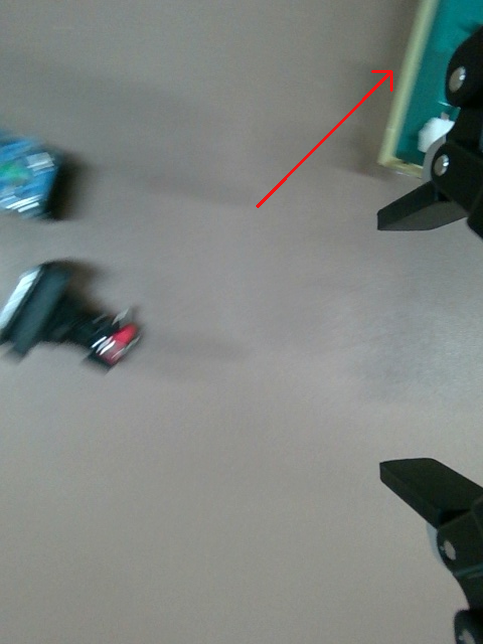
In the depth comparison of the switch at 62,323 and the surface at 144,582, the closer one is the switch at 62,323.
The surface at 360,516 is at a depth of 27.3 cm.
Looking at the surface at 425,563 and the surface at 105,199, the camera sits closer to the surface at 105,199.
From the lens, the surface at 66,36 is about 20.8 cm away.
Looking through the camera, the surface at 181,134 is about 22.3 cm away.
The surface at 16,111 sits 20.9 cm from the camera.
